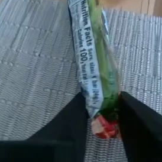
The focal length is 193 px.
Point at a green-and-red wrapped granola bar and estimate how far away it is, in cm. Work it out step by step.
Position in the image: (89, 65)
Edges: (74, 50), (109, 45)
Span in the image = sqrt((109 - 74)^2 + (50 - 45)^2) = 35 px
Real span ≈ 1.8 cm
Distance = focal length * real span / span in the image = 193 * 1.8 / 35 = 9.9 cm
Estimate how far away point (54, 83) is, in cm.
12.3
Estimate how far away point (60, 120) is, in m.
0.071
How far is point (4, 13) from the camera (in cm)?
14.8
